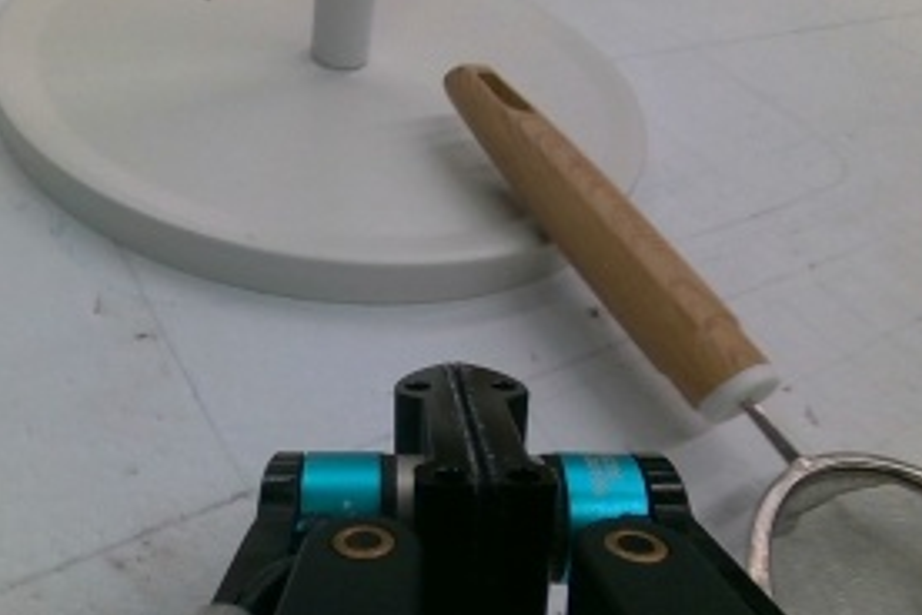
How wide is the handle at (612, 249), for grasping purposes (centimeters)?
2.0 centimeters
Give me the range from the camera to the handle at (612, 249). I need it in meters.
0.171 meters
